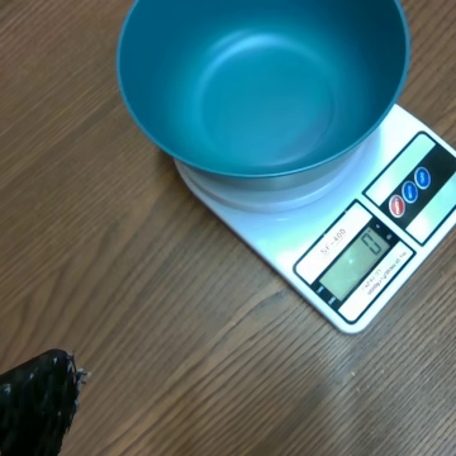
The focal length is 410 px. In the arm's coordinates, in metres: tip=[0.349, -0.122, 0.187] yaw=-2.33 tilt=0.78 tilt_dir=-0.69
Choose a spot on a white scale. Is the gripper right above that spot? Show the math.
White scale: pixel (346, 232)
Going straight down, the gripper lands at: (295, 368)
Error right in the picture: about 0.035 m
Error up in the picture: about 0.088 m
Picture right, in the arm's axes = (cos(yaw), sin(yaw)) = (cos(-2.33), sin(-2.33)) = (-0.688, -0.725)
Picture up, in the arm's axes = (-sin(yaw), cos(yaw)) = (0.725, -0.688)
Move = error right * picture right + error up * picture up = 0.035 * (-0.688, -0.725) + 0.088 * (0.725, -0.688) = (0.040, -0.086) m
New position = tip + move = (0.349, -0.122) + (0.040, -0.086) = (0.389, -0.208) m
Length of the move = sqrt(0.040^2 + (-0.086)^2) = 0.095 m
Lined up (within 0.02 m)? 0.095 >= 0.02, so no
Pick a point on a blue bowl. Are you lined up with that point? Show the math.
Blue bowl: pixel (262, 80)
Going straight down, the gripper lands at: (295, 368)
Error right in the picture: about -0.021 m
Error up in the picture: about 0.198 m
Picture right, in the arm's axes = (cos(yaw), sin(yaw)) = (cos(-2.33), sin(-2.33)) = (-0.688, -0.725)
Picture up, in the arm's axes = (-sin(yaw), cos(yaw)) = (0.725, -0.688)
Move = error right * picture right + error up * picture up = -0.021 * (-0.688, -0.725) + 0.198 * (0.725, -0.688) = (0.158, -0.121) m
New position = tip + move = (0.349, -0.122) + (0.158, -0.121) = (0.507, -0.243) m
Length of the move = sqrt(0.158^2 + (-0.121)^2) = 0.199 m
Lined up (within 0.02 m)? 0.199 >= 0.02, so no
